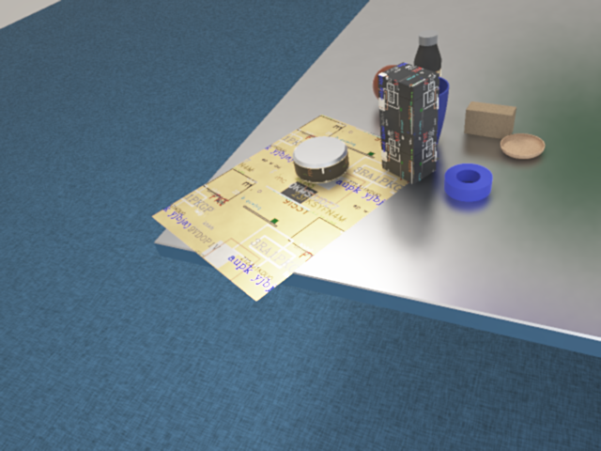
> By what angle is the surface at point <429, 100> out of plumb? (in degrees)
0
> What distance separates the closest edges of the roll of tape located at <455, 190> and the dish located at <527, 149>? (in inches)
2.4
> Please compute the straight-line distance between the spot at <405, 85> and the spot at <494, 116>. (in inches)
8.0
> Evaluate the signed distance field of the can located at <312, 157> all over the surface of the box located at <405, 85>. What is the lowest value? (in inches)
2.0
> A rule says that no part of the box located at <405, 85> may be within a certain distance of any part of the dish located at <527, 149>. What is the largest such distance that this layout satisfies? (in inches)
4.1
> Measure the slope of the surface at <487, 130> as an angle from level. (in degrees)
90
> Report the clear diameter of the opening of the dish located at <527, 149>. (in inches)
2.3
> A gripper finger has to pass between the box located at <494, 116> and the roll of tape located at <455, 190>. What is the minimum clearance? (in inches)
4.1
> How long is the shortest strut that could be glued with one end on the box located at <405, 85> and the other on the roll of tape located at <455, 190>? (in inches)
1.1
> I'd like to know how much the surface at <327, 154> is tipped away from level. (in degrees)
0
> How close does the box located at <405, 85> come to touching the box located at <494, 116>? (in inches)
4.2
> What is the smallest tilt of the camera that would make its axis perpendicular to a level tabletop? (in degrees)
50
